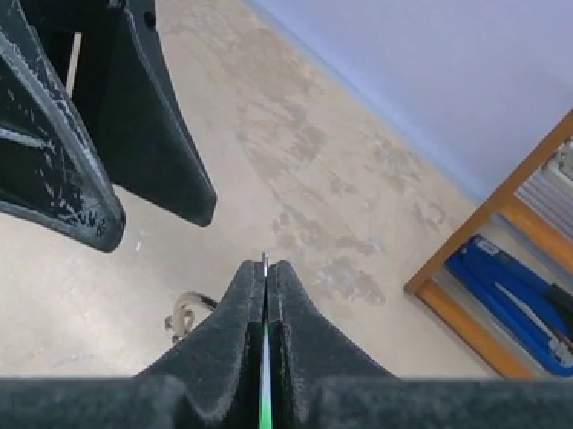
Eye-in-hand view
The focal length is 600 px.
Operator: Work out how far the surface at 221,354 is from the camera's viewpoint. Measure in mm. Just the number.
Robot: 87
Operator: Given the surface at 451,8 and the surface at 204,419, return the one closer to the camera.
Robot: surface at 204,419
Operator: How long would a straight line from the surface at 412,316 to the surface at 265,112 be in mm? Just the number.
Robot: 264
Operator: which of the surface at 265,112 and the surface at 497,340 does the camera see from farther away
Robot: surface at 265,112
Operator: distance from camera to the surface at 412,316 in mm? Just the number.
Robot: 559
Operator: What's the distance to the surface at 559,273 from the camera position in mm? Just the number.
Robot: 595
